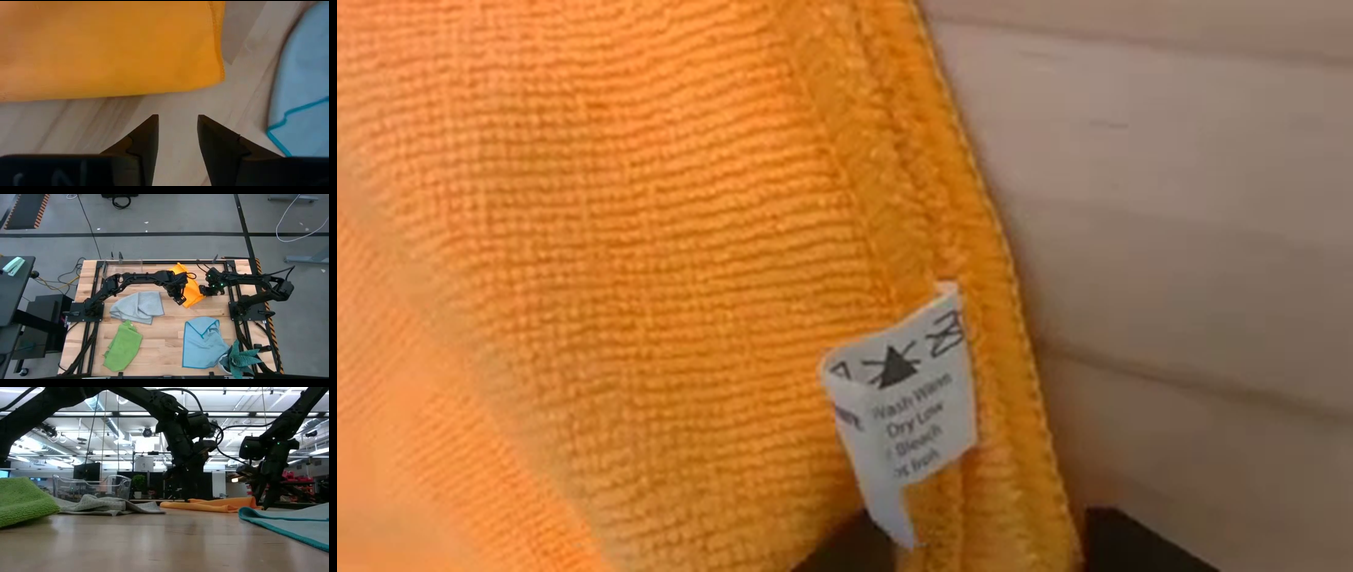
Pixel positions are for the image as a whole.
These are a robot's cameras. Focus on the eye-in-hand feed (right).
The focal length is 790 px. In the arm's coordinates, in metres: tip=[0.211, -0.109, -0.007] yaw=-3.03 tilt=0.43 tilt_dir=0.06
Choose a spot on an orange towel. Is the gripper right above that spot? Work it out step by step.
Orange towel: pixel (592, 274)
Spot straight below the gripper: (1000, 537)
Gap right in the picture ≈ -0.057 m
Gap up in the picture ≈ 0.034 m
Picture right, in the arm's axes = (cos(yaw), sin(yaw)) = (cos(-3.03), sin(-3.03)) = (-0.994, -0.111)
Picture up, in the arm's axes = (-sin(yaw), cos(yaw)) = (0.111, -0.994)
Move = gap right × picture right + gap up × picture up = -0.057 × (-0.994, -0.111) + 0.034 × (0.111, -0.994) = (0.060, -0.027) m
Goal = tip + move = (0.211, -0.109) + (0.060, -0.027) = (0.271, -0.136) m
Distance to move = √(0.060² + (-0.027)²) = 0.066 m
Lined up (within 0.02 m)? 0.066 ≥ 0.02, so no
